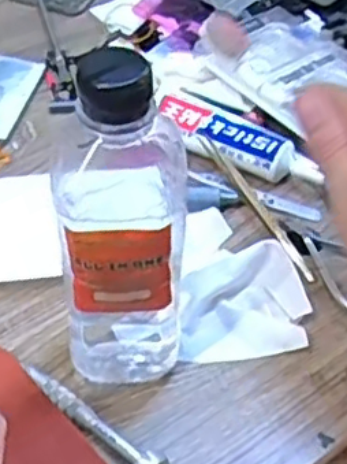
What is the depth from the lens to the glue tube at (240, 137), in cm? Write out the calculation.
Opposite edges: (158, 107), (322, 181)
Physical size across the line of sight ≈ 12.3 cm
Size in pixels = √((322 - 158)² + (181 - 107)²) = 180 px
Focal length ≈ 790 px
Distance from the camera = focal length × physical size / size in pixels = 790 × 12.3 / 180 = 54.0 cm
